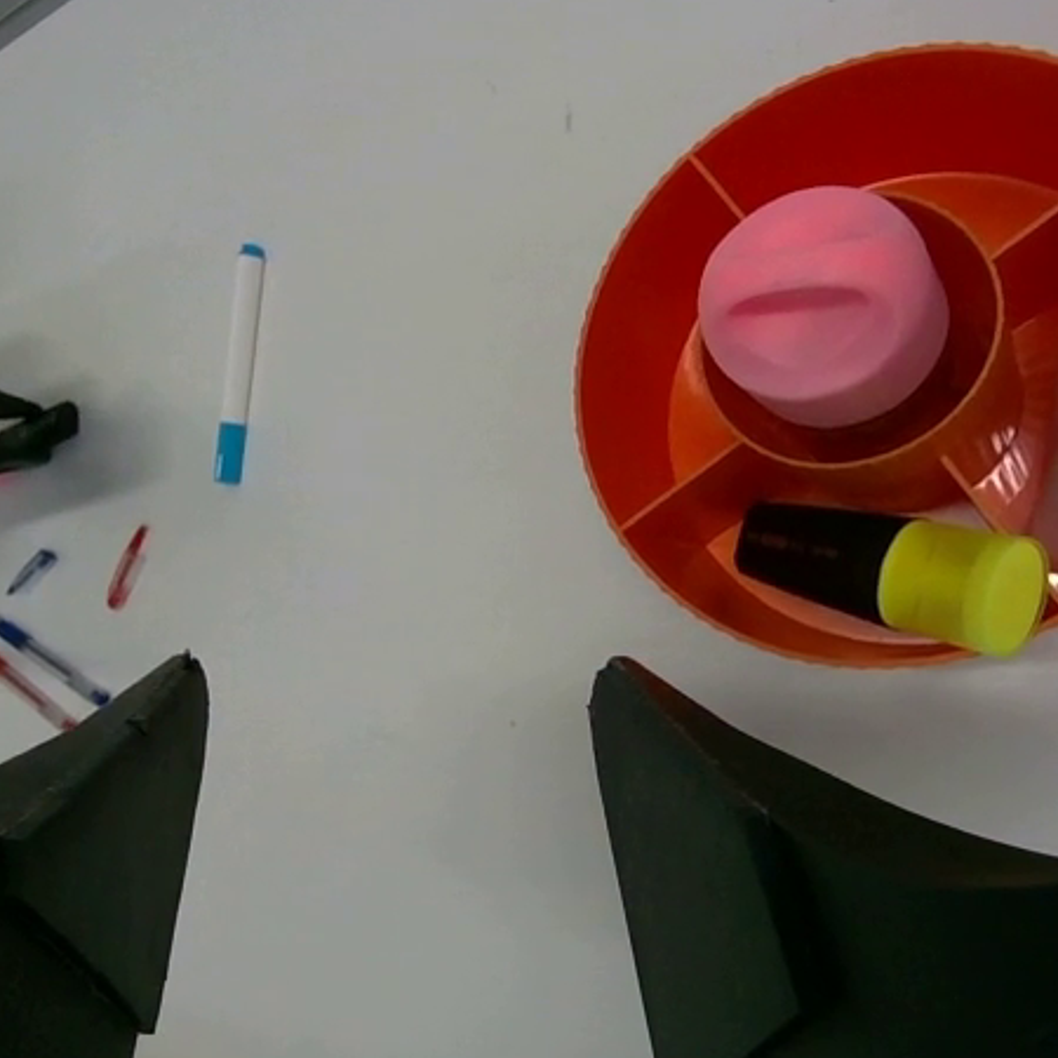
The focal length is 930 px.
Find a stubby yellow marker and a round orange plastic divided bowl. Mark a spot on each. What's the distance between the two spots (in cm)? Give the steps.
Stubby yellow marker: at (955, 586), depth ≈ 19.8 cm
Round orange plastic divided bowl: at (972, 135), depth ≈ 23.2 cm
Offset in the image plane ≈ 11.5 cm
Depth offset = 23.2 − 19.8 = 3.4 cm
Distance = √(offset in the image plane² + depth offset²) = √(11.5² + 3.4²) = 12.0 cm
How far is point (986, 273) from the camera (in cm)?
18.3
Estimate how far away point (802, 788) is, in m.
0.091
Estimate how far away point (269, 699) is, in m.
0.448
